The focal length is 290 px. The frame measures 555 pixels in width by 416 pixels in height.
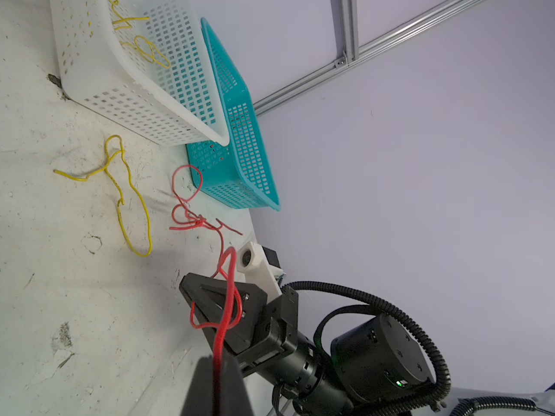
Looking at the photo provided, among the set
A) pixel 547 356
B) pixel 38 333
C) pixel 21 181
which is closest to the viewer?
pixel 38 333

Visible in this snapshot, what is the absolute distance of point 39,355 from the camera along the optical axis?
0.607 feet

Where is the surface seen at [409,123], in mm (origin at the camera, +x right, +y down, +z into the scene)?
(325, -202, 830)

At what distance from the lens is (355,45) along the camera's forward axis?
81.0cm

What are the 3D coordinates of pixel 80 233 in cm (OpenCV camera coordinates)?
(-19.0, 2.4, 25.1)

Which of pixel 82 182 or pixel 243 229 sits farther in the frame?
pixel 243 229

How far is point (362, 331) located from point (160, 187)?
312 millimetres

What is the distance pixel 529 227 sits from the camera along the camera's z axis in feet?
2.40

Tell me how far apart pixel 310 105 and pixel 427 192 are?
1.248 ft

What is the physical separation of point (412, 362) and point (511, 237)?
594 mm

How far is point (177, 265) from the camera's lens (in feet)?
1.30

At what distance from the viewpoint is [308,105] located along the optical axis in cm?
91.5

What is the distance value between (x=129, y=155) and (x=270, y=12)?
487 millimetres

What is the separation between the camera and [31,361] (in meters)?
0.18

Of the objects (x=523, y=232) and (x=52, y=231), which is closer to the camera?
(x=52, y=231)

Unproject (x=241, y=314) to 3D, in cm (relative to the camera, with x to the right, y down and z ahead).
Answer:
(-3.4, 9.2, 26.7)

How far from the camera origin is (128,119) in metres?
0.34

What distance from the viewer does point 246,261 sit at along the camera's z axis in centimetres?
36.7

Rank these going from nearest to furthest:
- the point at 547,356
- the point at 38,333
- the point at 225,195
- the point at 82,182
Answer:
the point at 38,333
the point at 82,182
the point at 225,195
the point at 547,356

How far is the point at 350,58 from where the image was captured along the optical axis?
85.4cm

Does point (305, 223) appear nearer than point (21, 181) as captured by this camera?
No

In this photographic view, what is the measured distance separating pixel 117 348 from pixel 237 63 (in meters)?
0.70

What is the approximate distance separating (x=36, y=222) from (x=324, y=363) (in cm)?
29.6
